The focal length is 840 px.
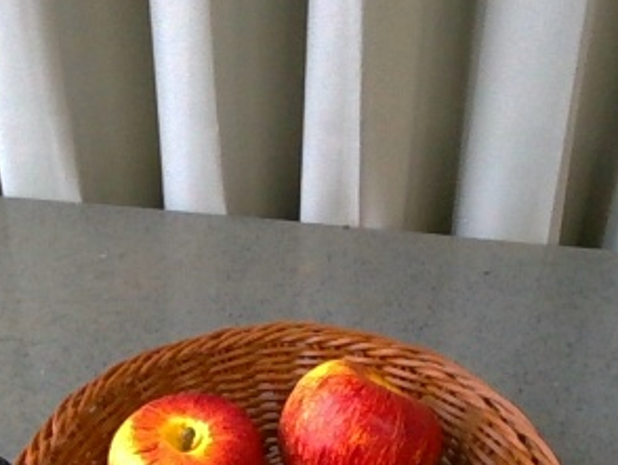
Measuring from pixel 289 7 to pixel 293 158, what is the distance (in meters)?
0.130

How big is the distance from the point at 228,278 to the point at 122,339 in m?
0.106

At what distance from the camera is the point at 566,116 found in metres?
0.643

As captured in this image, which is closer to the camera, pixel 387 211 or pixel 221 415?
pixel 221 415

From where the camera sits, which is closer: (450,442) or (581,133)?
(450,442)

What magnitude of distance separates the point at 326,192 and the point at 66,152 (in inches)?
8.80

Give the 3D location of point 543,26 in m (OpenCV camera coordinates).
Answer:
(0.165, -0.144, 0.614)

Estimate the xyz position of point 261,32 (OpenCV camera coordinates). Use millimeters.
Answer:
(-37, -153, 663)

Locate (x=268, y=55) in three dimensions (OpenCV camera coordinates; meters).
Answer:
(-0.033, -0.138, 0.676)

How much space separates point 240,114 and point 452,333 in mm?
250

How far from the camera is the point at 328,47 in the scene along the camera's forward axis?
0.635 metres

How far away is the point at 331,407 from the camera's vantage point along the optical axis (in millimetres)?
366

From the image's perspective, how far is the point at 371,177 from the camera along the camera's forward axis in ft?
2.232

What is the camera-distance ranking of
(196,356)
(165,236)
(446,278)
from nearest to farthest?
(196,356)
(446,278)
(165,236)

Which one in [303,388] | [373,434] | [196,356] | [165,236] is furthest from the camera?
[165,236]

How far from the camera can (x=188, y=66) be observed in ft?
2.157

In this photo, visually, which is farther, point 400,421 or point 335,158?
point 335,158

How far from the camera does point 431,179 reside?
2.327 feet

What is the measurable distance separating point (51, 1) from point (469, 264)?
379 mm

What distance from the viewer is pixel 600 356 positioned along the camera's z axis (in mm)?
558

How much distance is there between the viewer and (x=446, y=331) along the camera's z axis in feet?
1.897

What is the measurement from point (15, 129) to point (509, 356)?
0.447 metres

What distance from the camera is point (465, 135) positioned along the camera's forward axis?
0.688 m
